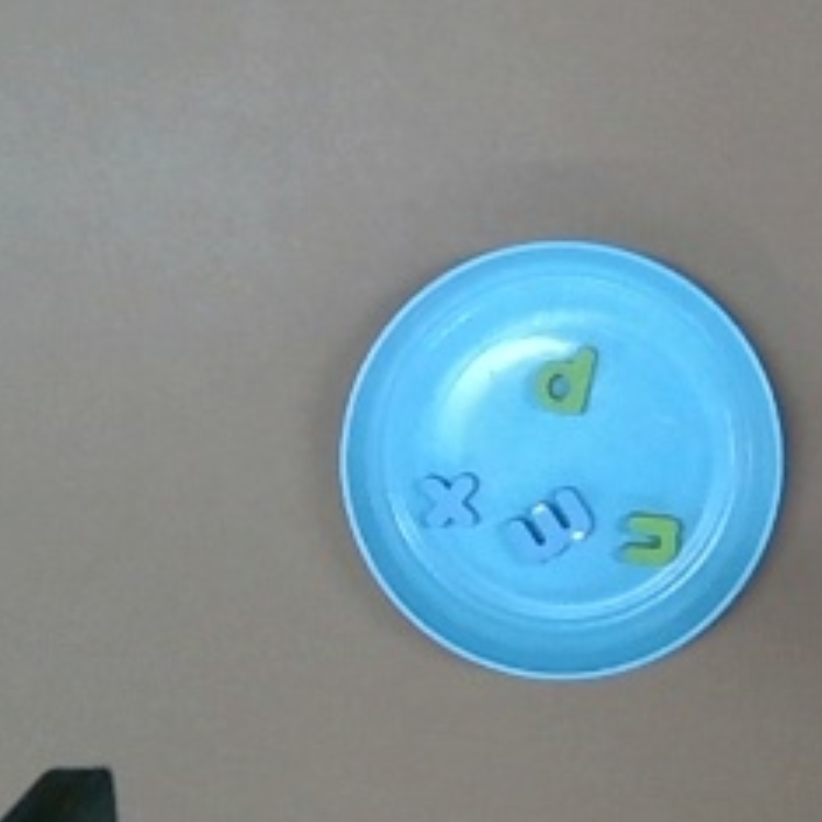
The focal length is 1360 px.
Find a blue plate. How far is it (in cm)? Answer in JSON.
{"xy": [564, 445], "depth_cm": 63.2}
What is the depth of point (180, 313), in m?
0.632
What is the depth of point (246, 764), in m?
0.644
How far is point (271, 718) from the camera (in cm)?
64.3
